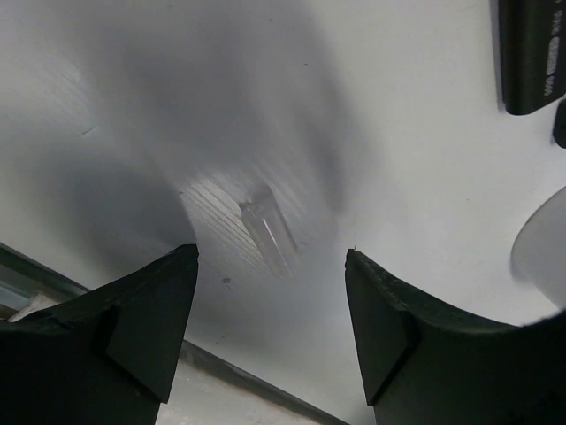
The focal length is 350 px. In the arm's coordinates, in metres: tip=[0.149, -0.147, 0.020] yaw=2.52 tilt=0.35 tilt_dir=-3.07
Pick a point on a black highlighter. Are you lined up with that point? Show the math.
Black highlighter: at (531, 53)
Spot straight below the gripper: (263, 237)
Gap right in the picture ≈ 0.096 m
Gap up in the picture ≈ 0.076 m
Picture right, in the arm's axes = (cos(yaw), sin(yaw)) = (cos(2.52), sin(2.52)) = (-0.813, 0.582)
Picture up, in the arm's axes = (-sin(yaw), cos(yaw)) = (-0.582, -0.813)
Move = gap right · picture right + gap up · picture up = 0.096 · (-0.813, 0.582) + 0.076 · (-0.582, -0.813) = (-0.122, -0.006) m
Target = tip + move = (0.149, -0.147) + (-0.122, -0.006) = (0.027, -0.153) m
Length of the move = √((-0.122)² + (-0.006)²) = 0.122 m
Lined up (within 0.02 m)? 0.122 ≥ 0.02, so no
